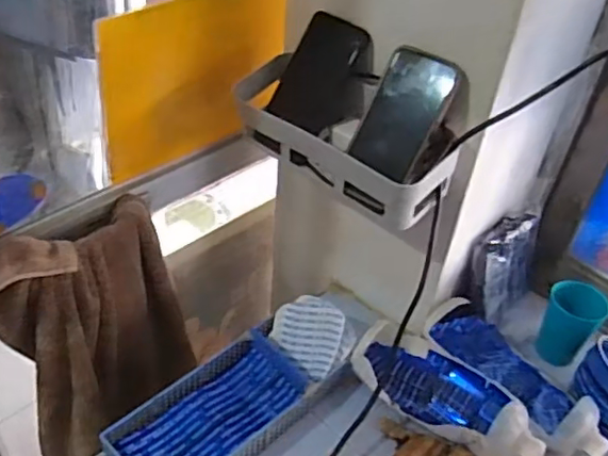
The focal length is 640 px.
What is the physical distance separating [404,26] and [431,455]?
47.2 cm

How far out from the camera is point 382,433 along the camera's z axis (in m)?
0.76

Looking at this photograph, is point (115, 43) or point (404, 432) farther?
point (404, 432)

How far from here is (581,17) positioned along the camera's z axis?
722mm

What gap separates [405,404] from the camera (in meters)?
0.79

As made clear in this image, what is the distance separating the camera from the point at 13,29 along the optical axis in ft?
4.81

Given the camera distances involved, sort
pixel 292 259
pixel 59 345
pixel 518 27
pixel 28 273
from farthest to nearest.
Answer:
pixel 292 259
pixel 59 345
pixel 28 273
pixel 518 27

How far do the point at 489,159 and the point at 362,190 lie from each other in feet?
0.51

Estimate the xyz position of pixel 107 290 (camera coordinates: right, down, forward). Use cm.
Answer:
(-23.7, 7.5, 76.5)

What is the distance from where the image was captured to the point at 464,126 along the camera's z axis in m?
0.68

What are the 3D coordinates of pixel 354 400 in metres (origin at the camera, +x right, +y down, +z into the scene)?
(0.061, 0.211, 0.787)

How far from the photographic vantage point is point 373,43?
2.309 feet

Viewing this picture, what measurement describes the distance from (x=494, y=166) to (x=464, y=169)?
0.221 feet

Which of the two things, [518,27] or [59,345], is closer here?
[518,27]

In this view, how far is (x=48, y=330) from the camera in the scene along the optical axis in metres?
0.74

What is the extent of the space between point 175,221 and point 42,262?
1.84 m

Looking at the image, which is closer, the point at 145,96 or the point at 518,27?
the point at 518,27

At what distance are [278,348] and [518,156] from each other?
1.274ft

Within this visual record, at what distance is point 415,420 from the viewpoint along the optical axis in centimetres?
76.4

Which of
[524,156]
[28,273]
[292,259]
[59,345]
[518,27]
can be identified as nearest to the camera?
[518,27]

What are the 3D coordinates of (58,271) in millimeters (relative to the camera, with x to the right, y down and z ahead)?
(-264, 46, 682)

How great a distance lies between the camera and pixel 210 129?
821mm

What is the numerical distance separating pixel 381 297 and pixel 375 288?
1.6 centimetres
